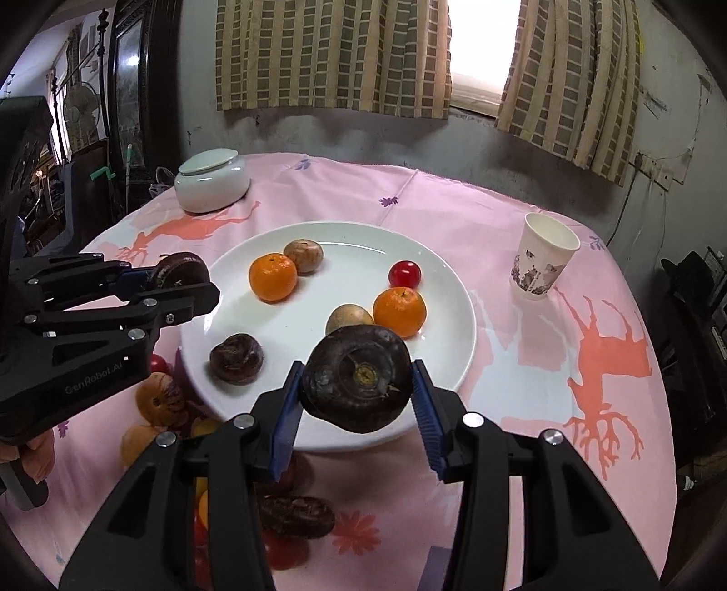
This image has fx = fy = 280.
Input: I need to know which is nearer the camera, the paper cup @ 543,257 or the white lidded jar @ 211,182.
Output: The paper cup
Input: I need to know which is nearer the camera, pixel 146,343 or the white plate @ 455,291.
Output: Pixel 146,343
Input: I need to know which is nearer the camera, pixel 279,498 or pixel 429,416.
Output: Pixel 429,416
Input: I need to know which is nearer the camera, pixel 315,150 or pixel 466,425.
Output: Pixel 466,425
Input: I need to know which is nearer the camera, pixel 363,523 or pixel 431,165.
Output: Pixel 363,523
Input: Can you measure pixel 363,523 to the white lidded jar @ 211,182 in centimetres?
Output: 46.4 cm
